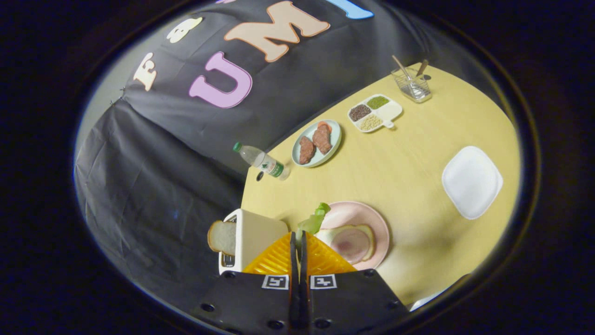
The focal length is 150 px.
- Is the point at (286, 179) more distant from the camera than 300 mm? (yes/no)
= Yes
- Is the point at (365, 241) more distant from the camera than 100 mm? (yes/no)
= Yes
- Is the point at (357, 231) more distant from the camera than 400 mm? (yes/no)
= No
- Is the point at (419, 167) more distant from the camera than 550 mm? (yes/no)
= No
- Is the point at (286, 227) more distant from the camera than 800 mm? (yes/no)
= No
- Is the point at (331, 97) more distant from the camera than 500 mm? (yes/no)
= Yes
